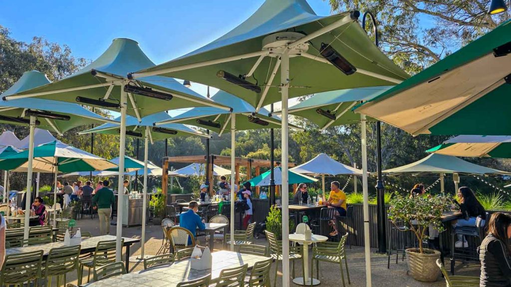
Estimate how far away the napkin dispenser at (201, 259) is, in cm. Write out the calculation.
Edges: (198, 246), (198, 270)
Real span ~ 30.6 cm
Span in the image = 270 - 246 = 24 px
Focal length ~ 350 px
Depth = focal length * real span / span in the image = 350 * 30.6 / 24 = 446.2 cm
